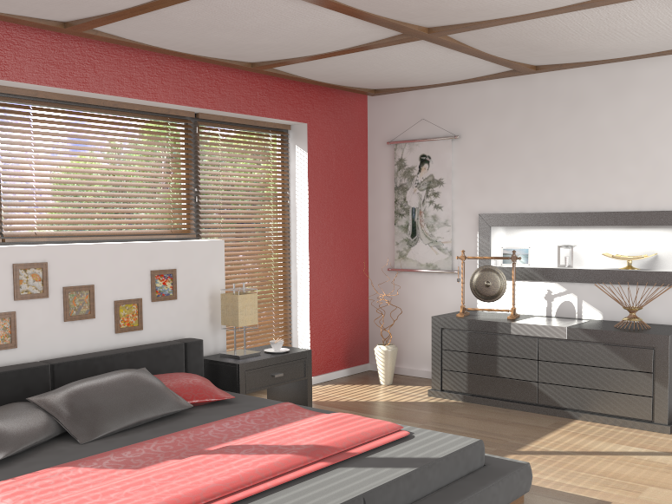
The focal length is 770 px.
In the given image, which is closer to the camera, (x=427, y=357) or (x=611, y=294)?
(x=611, y=294)

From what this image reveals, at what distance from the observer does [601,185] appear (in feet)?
18.0

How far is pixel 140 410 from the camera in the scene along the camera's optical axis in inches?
149

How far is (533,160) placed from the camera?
19.0ft

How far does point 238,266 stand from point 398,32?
2245 millimetres

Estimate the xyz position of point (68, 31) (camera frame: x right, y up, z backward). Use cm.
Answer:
(-145, 120, -423)

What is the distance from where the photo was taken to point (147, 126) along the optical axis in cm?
518

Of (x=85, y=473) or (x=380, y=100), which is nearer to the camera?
(x=85, y=473)

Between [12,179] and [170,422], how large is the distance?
1736mm

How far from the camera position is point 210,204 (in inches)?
224

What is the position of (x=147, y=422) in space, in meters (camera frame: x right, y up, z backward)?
(-0.94, -0.85, -3.80)

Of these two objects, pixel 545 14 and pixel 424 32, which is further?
pixel 424 32

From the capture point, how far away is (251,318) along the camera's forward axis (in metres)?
5.13

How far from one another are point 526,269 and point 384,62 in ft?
6.40

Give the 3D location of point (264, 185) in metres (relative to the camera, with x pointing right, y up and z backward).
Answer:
(-0.56, 0.52, -6.03)

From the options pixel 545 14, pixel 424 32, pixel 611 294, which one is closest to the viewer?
pixel 545 14

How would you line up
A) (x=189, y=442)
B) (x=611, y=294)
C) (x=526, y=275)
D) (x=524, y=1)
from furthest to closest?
(x=526, y=275) > (x=611, y=294) > (x=524, y=1) > (x=189, y=442)

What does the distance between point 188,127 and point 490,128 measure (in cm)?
231

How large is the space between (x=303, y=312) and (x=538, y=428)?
2.19m

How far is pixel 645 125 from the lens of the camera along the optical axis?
5.28 metres

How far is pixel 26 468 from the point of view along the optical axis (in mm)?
3148

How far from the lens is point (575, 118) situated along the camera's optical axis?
5.58m

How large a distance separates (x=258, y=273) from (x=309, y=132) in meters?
1.20
